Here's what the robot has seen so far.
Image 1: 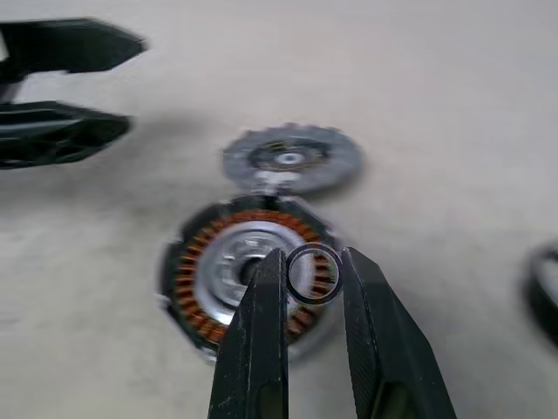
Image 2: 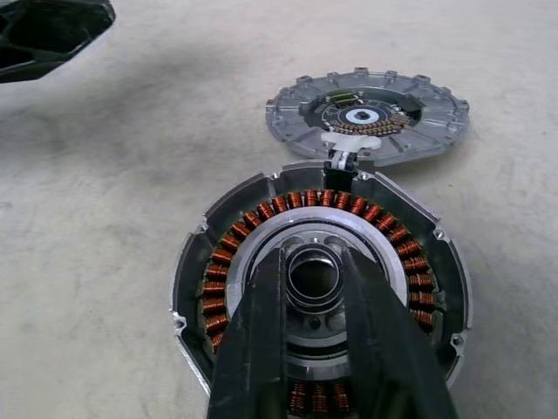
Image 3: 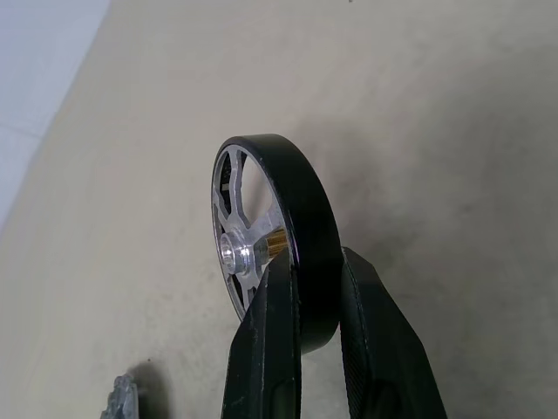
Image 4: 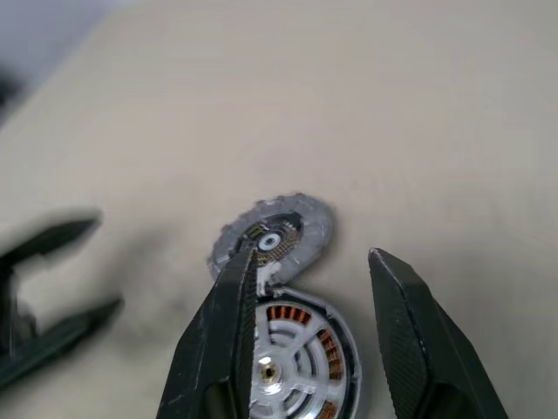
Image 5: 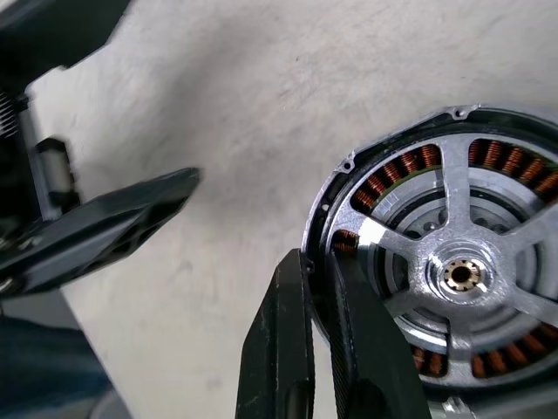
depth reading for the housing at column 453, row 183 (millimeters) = 89
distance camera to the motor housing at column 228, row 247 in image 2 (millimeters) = 120
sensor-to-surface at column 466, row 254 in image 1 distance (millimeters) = 179
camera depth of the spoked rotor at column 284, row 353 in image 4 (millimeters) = 174
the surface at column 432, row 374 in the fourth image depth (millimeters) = 61
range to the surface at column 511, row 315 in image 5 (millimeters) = 85
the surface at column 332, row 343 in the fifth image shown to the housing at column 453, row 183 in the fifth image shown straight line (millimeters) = 52
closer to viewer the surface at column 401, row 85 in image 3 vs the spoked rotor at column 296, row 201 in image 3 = spoked rotor at column 296, row 201 in image 3
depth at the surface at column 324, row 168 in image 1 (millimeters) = 211
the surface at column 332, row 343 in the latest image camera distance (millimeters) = 76
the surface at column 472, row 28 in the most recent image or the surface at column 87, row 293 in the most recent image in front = surface at column 472, row 28 in the most recent image
